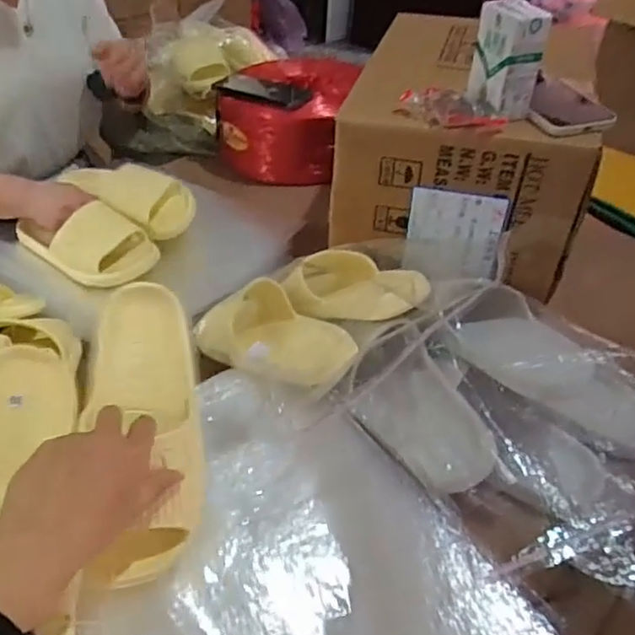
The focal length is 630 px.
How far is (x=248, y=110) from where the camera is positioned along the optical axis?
3.314 ft

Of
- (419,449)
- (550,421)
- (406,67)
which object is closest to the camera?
(419,449)

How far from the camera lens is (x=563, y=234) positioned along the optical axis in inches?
28.09

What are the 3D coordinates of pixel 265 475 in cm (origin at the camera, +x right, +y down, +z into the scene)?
(-4.9, 14.8, 58.6)

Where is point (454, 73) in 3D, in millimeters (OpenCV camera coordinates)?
(156, -280, 749)

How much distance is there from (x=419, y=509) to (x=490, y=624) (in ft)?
0.34

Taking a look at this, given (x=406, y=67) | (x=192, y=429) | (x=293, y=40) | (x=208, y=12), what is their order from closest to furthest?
(x=192, y=429), (x=406, y=67), (x=208, y=12), (x=293, y=40)

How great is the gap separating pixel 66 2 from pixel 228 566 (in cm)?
91.7

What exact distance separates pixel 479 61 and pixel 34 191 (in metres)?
0.57

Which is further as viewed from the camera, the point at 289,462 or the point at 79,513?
the point at 289,462

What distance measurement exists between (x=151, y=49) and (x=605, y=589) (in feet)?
3.86

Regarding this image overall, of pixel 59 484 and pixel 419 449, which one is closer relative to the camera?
pixel 59 484

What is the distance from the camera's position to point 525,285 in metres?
0.76

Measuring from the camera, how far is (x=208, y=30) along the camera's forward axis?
120.9 centimetres

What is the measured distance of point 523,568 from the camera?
49.2cm

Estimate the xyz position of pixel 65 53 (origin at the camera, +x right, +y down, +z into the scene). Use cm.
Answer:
(-39.8, -41.6, 98.7)

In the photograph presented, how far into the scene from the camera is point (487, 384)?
628mm

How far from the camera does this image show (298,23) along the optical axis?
2552 mm

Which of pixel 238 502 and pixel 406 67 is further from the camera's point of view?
pixel 406 67

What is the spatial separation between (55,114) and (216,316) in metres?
0.54

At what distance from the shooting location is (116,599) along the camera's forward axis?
445 millimetres

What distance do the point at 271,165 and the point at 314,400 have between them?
22.53 inches

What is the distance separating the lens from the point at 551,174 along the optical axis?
67.6 centimetres
